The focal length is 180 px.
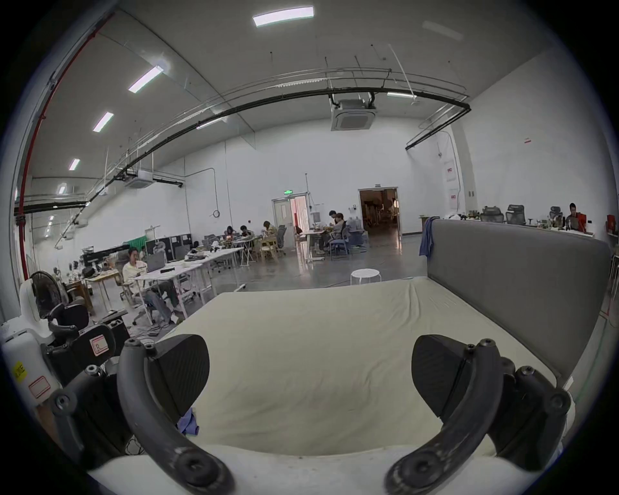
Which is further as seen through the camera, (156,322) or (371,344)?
(156,322)

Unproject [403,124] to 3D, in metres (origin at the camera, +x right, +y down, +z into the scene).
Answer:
(4.137, -5.450, 6.202)

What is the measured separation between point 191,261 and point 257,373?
2157mm

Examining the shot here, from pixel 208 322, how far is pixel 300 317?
2.176ft

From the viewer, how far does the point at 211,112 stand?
442.4cm

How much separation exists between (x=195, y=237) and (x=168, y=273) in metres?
7.499

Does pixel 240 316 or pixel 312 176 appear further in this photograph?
pixel 312 176

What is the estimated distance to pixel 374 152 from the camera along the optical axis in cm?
662.2

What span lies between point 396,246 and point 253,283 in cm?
443.3

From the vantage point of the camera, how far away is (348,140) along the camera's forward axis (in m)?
6.641

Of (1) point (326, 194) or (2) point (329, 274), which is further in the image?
(1) point (326, 194)

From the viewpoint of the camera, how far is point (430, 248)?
1290 millimetres

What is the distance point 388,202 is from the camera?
728.1 cm

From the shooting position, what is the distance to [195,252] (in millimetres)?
2415

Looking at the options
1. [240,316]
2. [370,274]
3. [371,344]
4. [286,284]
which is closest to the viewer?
[371,344]

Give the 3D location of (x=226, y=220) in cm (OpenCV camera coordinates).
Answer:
(-371.7, -120.9, 759.4)

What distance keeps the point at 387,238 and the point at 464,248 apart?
655.2 centimetres

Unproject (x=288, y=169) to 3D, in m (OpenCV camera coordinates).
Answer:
(-0.850, -3.214, 7.055)

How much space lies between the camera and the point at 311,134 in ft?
22.062

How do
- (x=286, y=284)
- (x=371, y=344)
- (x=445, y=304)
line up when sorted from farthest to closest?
1. (x=286, y=284)
2. (x=445, y=304)
3. (x=371, y=344)

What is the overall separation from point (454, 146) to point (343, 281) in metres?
7.379

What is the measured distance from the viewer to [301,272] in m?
3.944

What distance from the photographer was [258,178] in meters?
7.198
